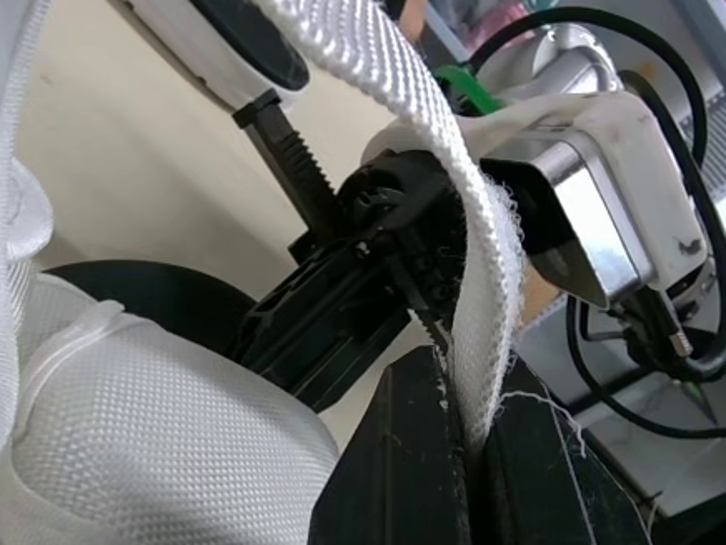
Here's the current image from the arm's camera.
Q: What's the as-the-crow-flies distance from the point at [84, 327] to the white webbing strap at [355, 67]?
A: The distance of the point at [84, 327] from the white webbing strap at [355, 67] is about 3.2 inches.
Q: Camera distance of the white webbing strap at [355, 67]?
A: The distance between the lens and the white webbing strap at [355, 67] is 2.4 inches.
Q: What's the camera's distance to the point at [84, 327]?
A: The z-distance from the camera to the point at [84, 327] is 4.7 inches.
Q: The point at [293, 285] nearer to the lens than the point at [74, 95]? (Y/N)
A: Y.
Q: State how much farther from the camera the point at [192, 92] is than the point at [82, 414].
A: The point at [192, 92] is more remote from the camera than the point at [82, 414] by 8.6 inches.
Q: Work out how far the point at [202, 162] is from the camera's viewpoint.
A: The distance from the camera to the point at [202, 162] is 11.4 inches.
